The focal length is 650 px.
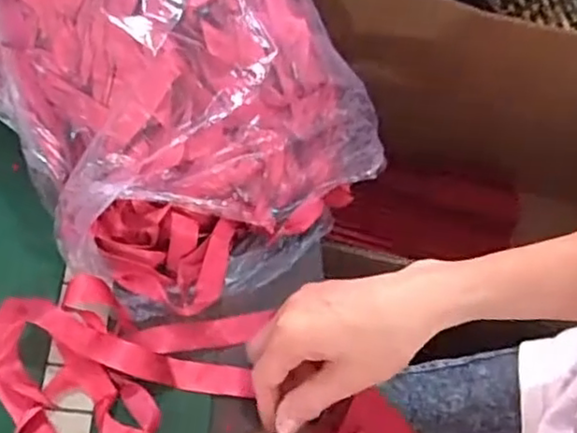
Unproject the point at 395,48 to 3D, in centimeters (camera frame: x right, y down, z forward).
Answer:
(13.7, -22.3, 87.4)

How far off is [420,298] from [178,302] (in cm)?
17.2

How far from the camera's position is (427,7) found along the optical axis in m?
0.84

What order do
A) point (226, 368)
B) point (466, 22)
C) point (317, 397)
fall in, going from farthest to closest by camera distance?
1. point (466, 22)
2. point (226, 368)
3. point (317, 397)

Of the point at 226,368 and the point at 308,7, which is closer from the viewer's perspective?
the point at 226,368

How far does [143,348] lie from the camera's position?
452mm

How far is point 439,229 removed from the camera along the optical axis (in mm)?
1024

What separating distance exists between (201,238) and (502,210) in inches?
25.96

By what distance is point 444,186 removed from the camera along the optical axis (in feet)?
3.37

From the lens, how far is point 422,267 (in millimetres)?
412

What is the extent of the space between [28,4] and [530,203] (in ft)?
2.61

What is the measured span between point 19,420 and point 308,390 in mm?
206

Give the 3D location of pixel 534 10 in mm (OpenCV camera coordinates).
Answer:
(341, -291, 960)

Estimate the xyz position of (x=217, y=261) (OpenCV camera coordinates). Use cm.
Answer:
(-5.5, 3.4, 48.9)

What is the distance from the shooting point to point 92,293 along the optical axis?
0.42m

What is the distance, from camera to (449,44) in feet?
2.80

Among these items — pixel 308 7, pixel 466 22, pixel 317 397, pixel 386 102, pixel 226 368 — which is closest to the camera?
pixel 317 397

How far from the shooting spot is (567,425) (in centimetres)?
50.0

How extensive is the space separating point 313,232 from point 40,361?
23.0cm

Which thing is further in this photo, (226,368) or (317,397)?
(226,368)

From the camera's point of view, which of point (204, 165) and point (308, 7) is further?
point (308, 7)

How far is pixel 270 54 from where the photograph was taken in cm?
45.3

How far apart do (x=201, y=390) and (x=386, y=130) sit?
62.6 centimetres
